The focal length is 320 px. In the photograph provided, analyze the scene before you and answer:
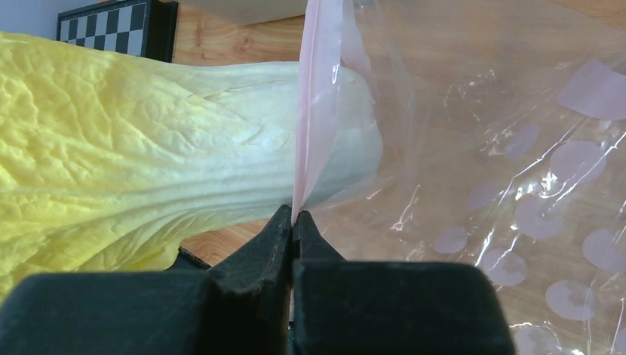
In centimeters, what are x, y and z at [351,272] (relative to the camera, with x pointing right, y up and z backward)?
(0.4, -1.0, -3.4)

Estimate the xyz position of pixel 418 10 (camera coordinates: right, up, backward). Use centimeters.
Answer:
(9.0, 14.2, -27.3)

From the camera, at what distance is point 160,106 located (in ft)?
0.507

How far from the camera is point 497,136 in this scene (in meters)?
0.242

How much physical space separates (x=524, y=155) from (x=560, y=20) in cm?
9.4

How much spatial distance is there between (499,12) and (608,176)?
0.136m

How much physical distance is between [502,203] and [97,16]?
24.32 inches

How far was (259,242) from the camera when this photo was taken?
101mm

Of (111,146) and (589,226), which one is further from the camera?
(589,226)

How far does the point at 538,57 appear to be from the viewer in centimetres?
22.8

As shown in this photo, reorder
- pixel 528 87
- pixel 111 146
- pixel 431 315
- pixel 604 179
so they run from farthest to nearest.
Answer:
pixel 528 87 > pixel 604 179 > pixel 111 146 > pixel 431 315

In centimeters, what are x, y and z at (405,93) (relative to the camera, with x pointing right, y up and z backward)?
(7.9, 7.2, -27.9)

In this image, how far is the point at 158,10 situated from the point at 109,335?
509 millimetres

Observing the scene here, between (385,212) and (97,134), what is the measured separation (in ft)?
0.732

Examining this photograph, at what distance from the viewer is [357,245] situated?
0.302m

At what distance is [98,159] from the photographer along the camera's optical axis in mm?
145

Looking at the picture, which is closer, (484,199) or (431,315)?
(431,315)

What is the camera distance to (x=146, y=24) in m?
0.429

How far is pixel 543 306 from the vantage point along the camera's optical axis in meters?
0.222

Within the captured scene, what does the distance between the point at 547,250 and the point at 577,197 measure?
40mm

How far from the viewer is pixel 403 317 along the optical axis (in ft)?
0.101

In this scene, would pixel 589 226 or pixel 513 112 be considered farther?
pixel 513 112

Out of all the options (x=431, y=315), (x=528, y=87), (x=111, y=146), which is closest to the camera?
(x=431, y=315)
